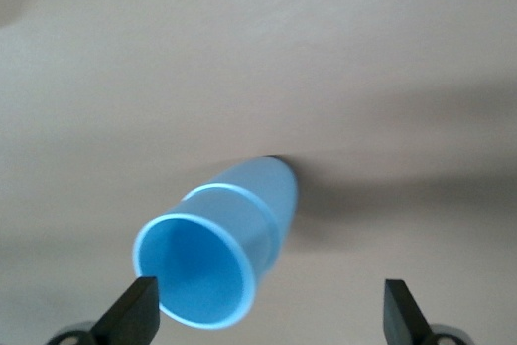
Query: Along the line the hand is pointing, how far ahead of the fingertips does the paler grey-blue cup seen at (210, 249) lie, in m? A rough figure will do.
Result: Still 0.11 m.
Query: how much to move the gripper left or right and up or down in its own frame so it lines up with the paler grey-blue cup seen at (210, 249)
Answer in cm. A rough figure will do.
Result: The gripper should go 5 cm left and 3 cm down.
